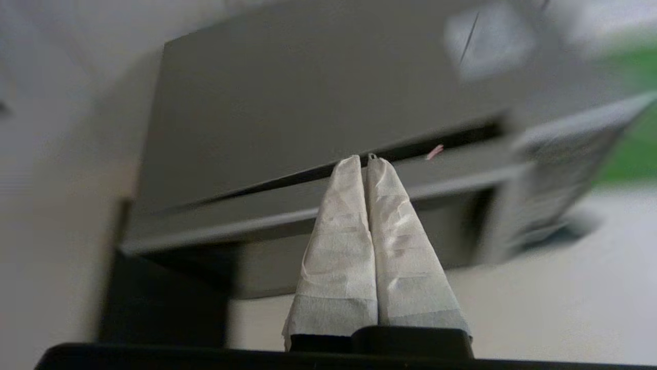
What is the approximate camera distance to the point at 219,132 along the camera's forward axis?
381mm

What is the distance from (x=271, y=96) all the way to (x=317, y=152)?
113 mm

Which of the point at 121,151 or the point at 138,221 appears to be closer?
the point at 138,221

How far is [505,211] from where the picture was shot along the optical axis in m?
0.332

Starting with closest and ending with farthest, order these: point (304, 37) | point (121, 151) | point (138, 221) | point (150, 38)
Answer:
1. point (138, 221)
2. point (304, 37)
3. point (150, 38)
4. point (121, 151)

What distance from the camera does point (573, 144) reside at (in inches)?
11.08

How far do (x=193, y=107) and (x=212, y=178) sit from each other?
0.433 feet

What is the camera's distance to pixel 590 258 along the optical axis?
45.7cm

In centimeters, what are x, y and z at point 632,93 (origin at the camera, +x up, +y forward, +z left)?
(7.3, 25.7, -23.8)

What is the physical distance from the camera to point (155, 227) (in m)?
0.337

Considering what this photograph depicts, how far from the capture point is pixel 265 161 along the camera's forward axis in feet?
1.102

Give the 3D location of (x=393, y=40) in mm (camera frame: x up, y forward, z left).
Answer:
(164, 373, -73)

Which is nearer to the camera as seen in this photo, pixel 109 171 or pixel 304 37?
pixel 304 37

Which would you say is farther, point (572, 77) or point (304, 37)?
point (304, 37)

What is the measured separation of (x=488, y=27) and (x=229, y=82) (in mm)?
308

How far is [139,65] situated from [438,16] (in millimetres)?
492

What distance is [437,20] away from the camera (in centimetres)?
36.9

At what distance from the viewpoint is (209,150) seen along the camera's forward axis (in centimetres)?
37.0

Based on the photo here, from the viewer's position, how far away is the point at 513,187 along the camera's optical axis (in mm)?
283

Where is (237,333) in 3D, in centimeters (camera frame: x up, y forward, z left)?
(-24.1, 54.1, 15.0)

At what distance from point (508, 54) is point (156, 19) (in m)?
0.502

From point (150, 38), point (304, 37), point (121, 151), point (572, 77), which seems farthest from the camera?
point (121, 151)

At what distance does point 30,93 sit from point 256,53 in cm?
45.8
